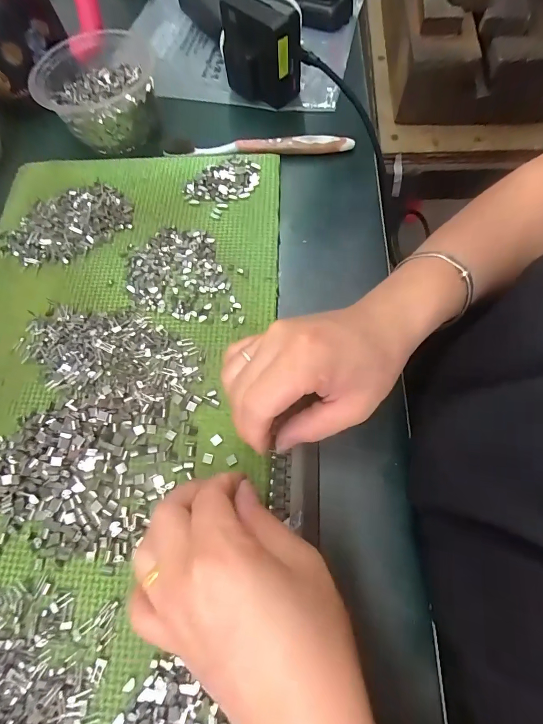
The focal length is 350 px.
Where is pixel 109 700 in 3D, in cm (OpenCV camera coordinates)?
(-8.8, 18.4, 19.1)

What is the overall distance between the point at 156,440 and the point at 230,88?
1.242 ft

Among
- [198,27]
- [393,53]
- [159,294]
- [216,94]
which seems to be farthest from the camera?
[198,27]

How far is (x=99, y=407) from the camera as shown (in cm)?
24.6

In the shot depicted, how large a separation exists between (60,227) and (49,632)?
29.9 centimetres

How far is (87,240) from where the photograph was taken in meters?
0.308

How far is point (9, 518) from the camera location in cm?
22.8

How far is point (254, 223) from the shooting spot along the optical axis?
1.005 ft

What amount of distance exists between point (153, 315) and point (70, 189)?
0.170m

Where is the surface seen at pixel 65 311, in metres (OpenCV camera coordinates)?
(-0.165, -0.040, 0.281)

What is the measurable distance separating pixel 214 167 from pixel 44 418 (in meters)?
0.261

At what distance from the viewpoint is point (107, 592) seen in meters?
0.211

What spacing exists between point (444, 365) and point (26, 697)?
0.293 m

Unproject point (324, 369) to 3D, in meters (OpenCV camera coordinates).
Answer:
(0.026, 0.004, 0.171)

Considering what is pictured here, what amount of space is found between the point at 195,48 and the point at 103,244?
12.58 inches

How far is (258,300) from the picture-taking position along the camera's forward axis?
27.9 centimetres

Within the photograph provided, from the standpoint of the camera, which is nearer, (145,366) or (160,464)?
(160,464)

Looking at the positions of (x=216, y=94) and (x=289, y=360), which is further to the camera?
(x=216, y=94)

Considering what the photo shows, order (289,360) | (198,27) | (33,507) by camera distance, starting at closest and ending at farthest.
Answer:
(289,360), (33,507), (198,27)

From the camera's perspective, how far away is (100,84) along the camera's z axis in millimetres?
359

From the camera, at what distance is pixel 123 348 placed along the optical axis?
26.6cm

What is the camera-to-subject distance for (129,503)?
0.226 m
